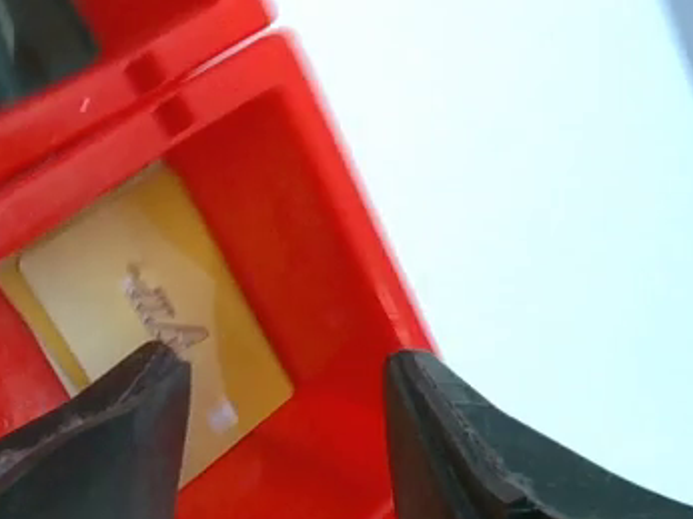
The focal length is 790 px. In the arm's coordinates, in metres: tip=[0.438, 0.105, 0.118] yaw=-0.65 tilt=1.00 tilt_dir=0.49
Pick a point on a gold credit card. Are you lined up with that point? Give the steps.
Gold credit card: pixel (131, 273)
Going straight down, the gripper lands at: (118, 330)
Gap right in the picture ≈ 0.004 m
Gap up in the picture ≈ 0.017 m
Picture right, in the arm's axes = (cos(yaw), sin(yaw)) = (cos(-0.65), sin(-0.65)) = (0.796, -0.605)
Picture up, in the arm's axes = (-sin(yaw), cos(yaw)) = (0.605, 0.796)
Move = gap right × picture right + gap up × picture up = 0.004 × (0.796, -0.605) + 0.017 × (0.605, 0.796) = (0.013, 0.011) m
Goal = tip + move = (0.438, 0.105) + (0.013, 0.011) = (0.451, 0.116) m
Length of the move = √(0.013² + 0.011²) = 0.017 m
Lined up (within 0.02 m)? 0.017 < 0.02, so yes
